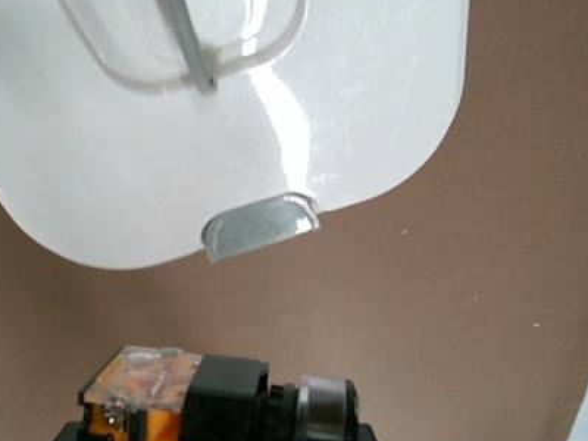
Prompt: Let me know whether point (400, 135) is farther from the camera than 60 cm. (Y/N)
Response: N

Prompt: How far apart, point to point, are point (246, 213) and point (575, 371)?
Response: 72.8 cm

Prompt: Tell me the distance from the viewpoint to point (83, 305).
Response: 52.2 cm

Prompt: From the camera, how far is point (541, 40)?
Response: 46.5 cm

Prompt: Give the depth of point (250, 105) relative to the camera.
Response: 26.1 cm

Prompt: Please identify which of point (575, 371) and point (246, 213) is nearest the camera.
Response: point (246, 213)

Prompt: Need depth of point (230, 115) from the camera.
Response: 26.1 cm

